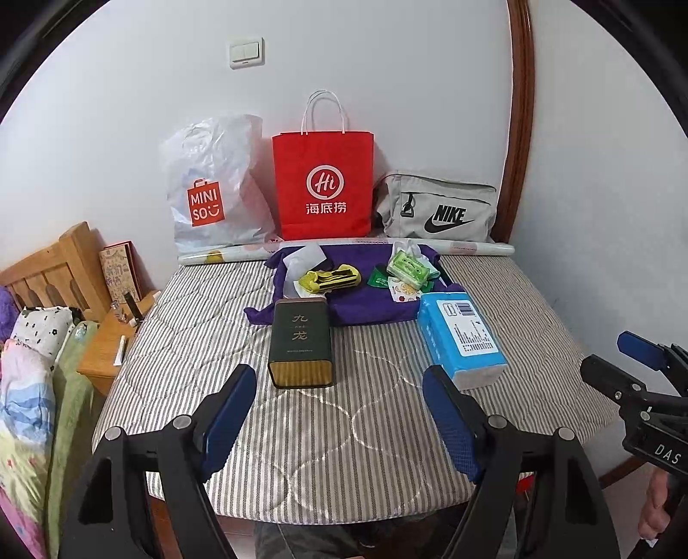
In this picture, how far from the camera is the green tissue packet at (409, 267)? Roughly 48.6 centimetres
In this picture, how far from the camera is the grey pouch at (438, 211)? Roughly 60.0 centimetres
In this picture, how far from the camera is pixel (357, 166)? Roughly 55.0 centimetres
In this picture, how far from the camera is pixel (345, 449)? Roughly 27.7 centimetres
In this picture, how far from the camera is the dark green tin at (300, 348)? Roughly 31.8 centimetres
In this picture, how far from the camera is the striped mattress at (387, 430)? Roughly 29.7 centimetres
How far are the red paper bag at (323, 184) and the green tissue packet at (409, 267) from each other? Roughly 27.7 centimetres
